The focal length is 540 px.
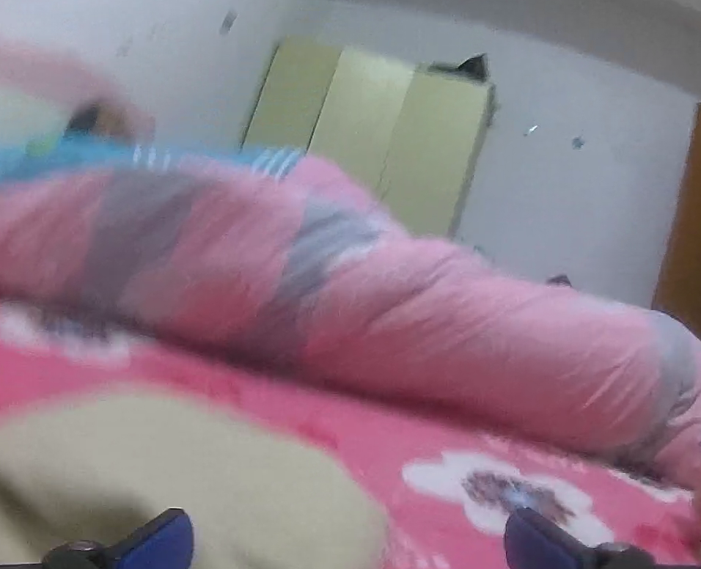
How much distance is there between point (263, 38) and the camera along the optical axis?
7.734 feet

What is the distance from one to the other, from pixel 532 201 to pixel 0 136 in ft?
7.401

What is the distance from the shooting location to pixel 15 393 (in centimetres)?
39.7

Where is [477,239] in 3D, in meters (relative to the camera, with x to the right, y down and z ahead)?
(0.609, -0.228, 2.591)

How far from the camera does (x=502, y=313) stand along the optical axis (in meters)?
0.742

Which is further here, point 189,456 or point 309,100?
point 309,100

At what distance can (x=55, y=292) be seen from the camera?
2.298ft

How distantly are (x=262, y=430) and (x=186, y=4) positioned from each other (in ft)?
6.337

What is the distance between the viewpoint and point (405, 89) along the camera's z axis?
2.339 metres

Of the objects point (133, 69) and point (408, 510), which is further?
point (133, 69)

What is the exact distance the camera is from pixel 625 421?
2.466 ft

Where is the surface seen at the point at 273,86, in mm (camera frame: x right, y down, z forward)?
(-357, -944, 2451)

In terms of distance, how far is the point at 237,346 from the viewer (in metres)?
0.759

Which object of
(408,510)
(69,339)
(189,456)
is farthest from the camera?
(69,339)

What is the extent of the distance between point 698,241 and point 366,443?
7.398ft

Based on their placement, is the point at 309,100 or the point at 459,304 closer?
the point at 459,304

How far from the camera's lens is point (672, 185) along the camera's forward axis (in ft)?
7.882

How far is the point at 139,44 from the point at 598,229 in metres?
2.150

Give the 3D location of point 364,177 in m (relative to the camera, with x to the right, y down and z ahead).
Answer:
(0.061, -0.464, 2.340)

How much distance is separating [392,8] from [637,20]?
133.6 centimetres

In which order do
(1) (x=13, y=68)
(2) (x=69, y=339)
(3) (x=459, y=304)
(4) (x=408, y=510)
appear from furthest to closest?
(1) (x=13, y=68)
(3) (x=459, y=304)
(2) (x=69, y=339)
(4) (x=408, y=510)

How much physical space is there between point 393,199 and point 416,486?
193.6 cm

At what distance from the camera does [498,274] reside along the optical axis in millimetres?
822
